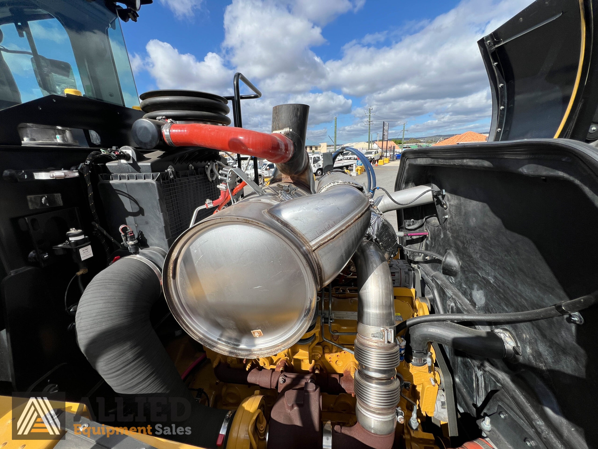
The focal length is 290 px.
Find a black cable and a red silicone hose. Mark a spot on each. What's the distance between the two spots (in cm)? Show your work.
Black cable: at (90, 200), depth ≈ 98.5 cm
Red silicone hose: at (230, 140), depth ≈ 90.8 cm
Offset in the image plane ≈ 52.9 cm
Depth offset = 98.5 - 90.8 = 7.7 cm
Total distance = √(offset in the image plane² + depth offset²) = √(52.9² + 7.7²) = 53.5 cm
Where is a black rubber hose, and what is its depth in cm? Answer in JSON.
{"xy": [456, 339], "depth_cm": 90.7}
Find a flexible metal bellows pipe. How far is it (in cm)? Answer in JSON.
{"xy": [375, 343], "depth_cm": 80.8}
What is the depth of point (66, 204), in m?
0.973
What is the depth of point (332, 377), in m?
1.037
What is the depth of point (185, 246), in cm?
71.3
